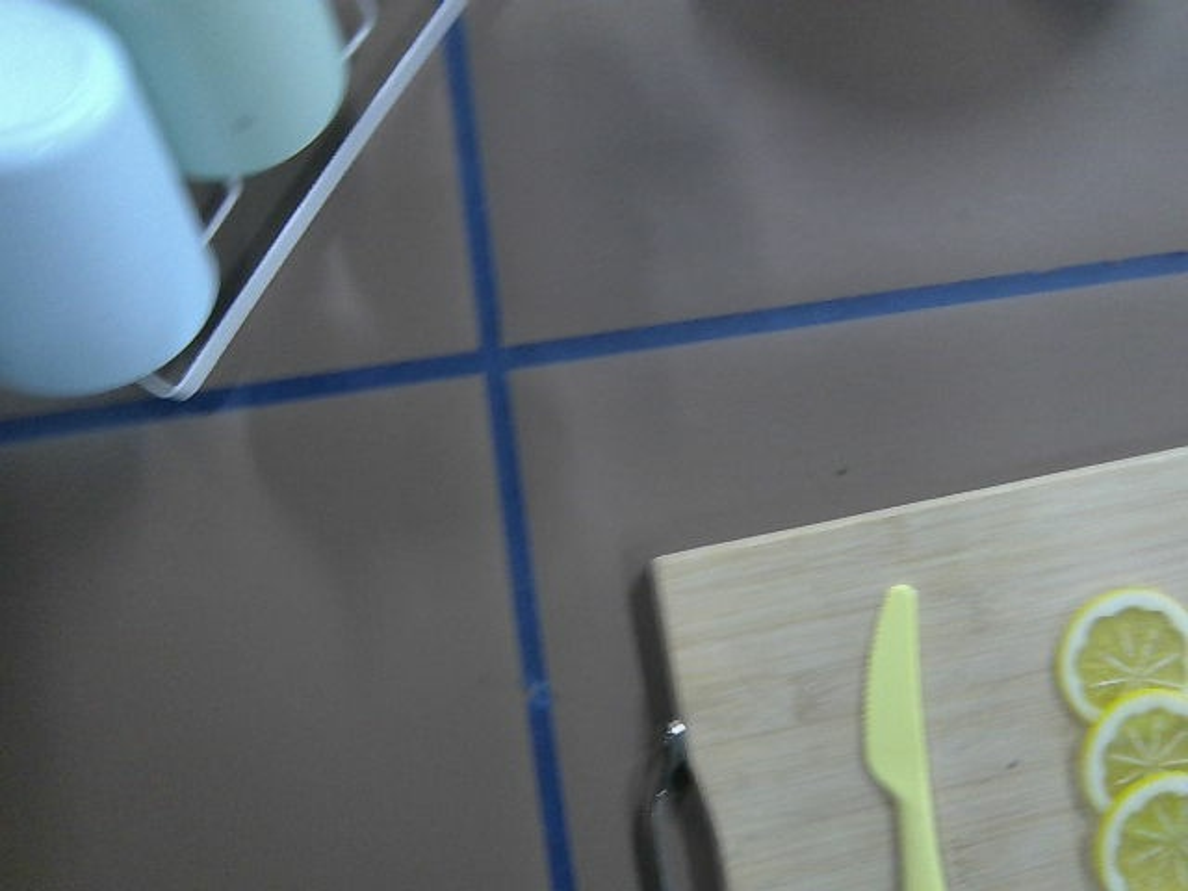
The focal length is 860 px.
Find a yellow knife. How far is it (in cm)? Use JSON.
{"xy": [897, 747], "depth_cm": 33.5}
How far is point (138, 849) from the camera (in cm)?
33.0
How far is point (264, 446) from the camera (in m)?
0.347
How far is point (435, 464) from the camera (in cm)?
35.0
